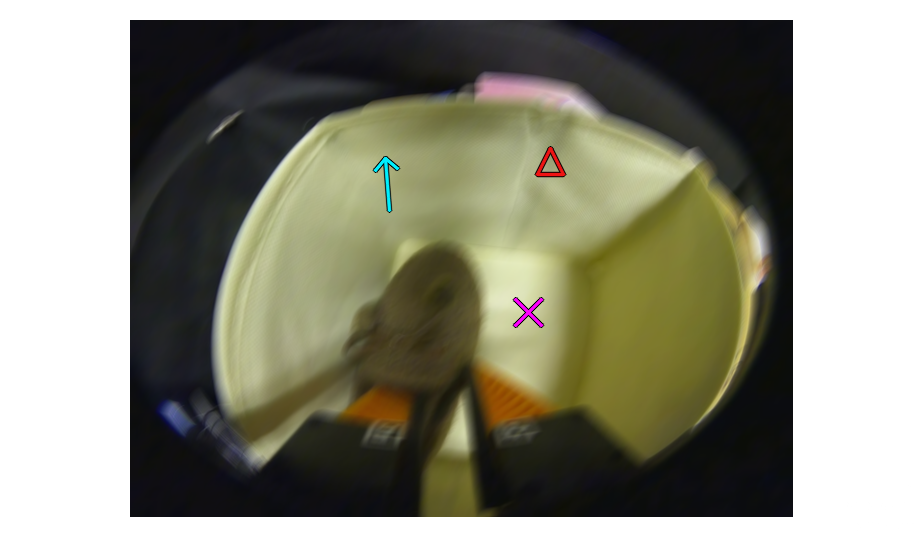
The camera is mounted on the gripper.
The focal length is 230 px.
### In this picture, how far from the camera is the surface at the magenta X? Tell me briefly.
I'd estimate 19.3 cm.

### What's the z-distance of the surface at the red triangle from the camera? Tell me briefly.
Its depth is about 8.7 cm.

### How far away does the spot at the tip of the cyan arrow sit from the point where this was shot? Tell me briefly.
Roughly 9.7 cm.

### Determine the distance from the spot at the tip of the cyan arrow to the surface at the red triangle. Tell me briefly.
Just about 7.9 cm.

